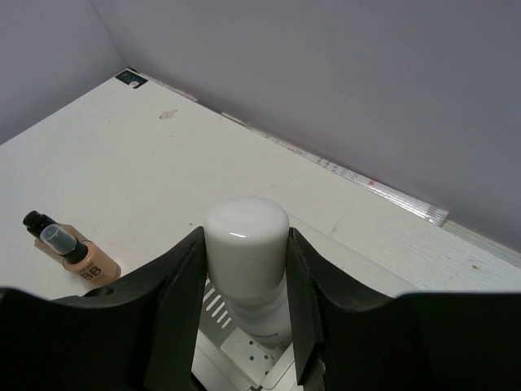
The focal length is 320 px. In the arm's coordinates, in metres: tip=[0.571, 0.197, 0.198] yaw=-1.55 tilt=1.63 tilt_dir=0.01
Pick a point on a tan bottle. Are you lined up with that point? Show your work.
Tan bottle: pixel (85, 260)
Where the gripper would land, going straight down: (247, 235)
Error right in the image ≈ -0.204 m
Error up in the image ≈ 0.085 m, after correcting for the viewing angle (in raw pixels, the point is below the landing spot)
Image right, in the arm's axes = (cos(yaw), sin(yaw)) = (cos(-1.55), sin(-1.55)) = (0.021, -1.000)
Image up, in the arm's axes = (-sin(yaw), cos(yaw)) = (1.000, 0.021)
Move = error right × image right + error up × image up = -0.204 × (0.021, -1.000) + 0.085 × (1.000, 0.021) = (0.081, 0.206) m
Goal = tip + move = (0.571, 0.197) + (0.081, 0.206) = (0.652, 0.403) m
Distance to move = √(0.081² + 0.206²) = 0.221 m
Lined up (within 0.02 m)? 0.221 ≥ 0.02, so no
